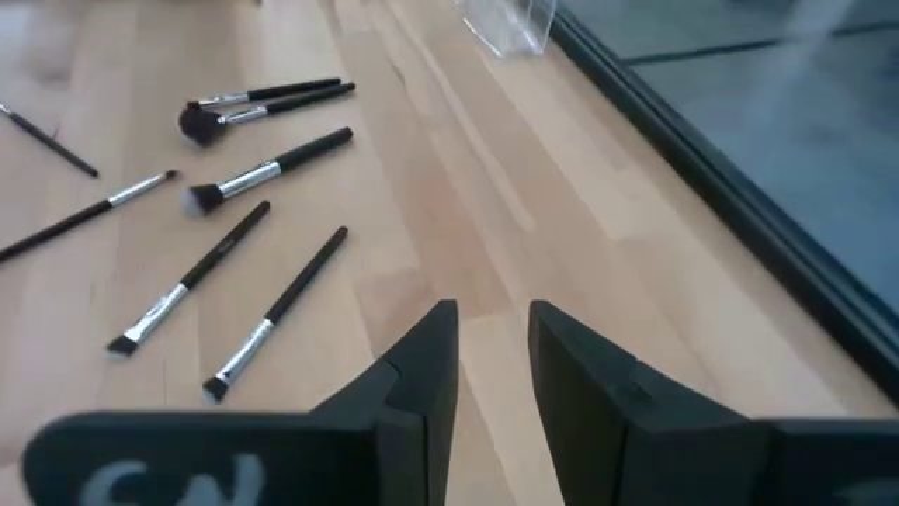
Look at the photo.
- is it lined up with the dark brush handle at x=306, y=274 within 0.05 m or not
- no
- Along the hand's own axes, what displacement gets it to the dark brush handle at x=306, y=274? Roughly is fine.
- 10 cm left / 6 cm down / 17 cm forward
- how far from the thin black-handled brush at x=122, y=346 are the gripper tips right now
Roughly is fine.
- 24 cm
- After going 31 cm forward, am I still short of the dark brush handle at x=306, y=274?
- no
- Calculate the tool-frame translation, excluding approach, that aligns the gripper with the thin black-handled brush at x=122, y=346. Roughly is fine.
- 19 cm left / 8 cm down
